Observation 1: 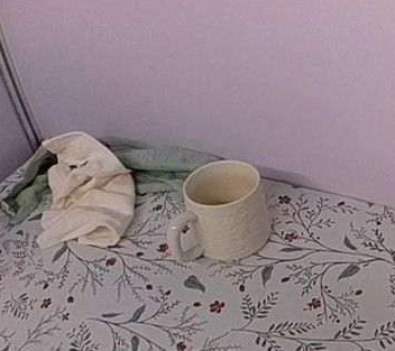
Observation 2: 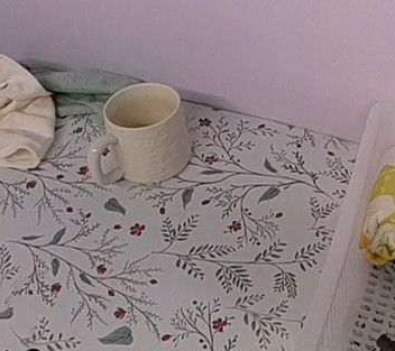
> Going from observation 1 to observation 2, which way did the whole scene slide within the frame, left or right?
left
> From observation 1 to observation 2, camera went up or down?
down
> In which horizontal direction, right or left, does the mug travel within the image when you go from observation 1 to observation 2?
left
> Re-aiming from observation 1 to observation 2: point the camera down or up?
down
